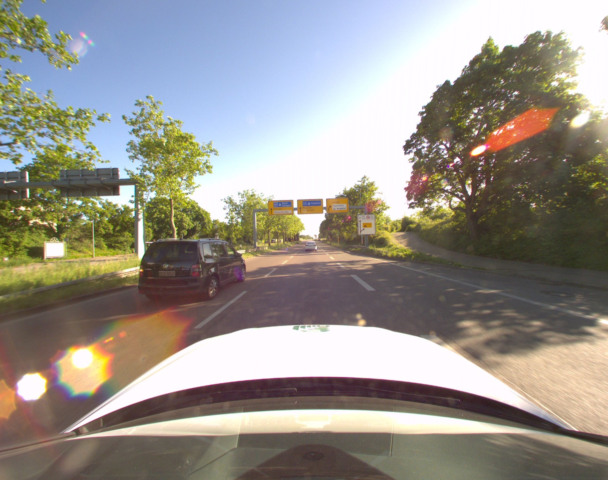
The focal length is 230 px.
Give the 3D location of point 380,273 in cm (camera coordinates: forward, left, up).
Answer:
(1068, -338, -162)

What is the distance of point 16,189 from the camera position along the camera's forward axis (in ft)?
54.1

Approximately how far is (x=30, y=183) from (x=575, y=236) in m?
32.3

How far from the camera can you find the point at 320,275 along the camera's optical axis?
10458 mm

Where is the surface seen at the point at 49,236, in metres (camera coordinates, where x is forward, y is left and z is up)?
(32.04, 36.40, 0.27)

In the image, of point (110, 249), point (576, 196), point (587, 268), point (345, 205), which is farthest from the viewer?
point (110, 249)

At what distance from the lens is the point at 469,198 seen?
55.1ft

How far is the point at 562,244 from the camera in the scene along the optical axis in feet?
34.7

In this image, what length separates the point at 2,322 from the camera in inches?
174

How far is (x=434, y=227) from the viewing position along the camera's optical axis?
24.0 meters

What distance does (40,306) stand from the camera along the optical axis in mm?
5128

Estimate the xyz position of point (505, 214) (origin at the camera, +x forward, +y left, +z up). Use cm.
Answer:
(1506, -1306, 156)

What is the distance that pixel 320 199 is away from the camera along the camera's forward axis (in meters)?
33.1

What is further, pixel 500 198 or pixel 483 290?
pixel 500 198

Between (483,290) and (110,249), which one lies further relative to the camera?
(110,249)

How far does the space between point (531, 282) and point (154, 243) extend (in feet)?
38.9

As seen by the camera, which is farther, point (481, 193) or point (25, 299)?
point (481, 193)

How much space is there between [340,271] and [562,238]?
1048 centimetres

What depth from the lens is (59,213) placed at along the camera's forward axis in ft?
110

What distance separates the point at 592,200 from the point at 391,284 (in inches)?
453

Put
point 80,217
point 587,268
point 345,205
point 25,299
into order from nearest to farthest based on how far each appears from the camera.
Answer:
1. point 25,299
2. point 587,268
3. point 345,205
4. point 80,217

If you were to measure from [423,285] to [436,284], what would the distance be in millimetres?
447

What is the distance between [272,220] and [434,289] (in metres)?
45.0
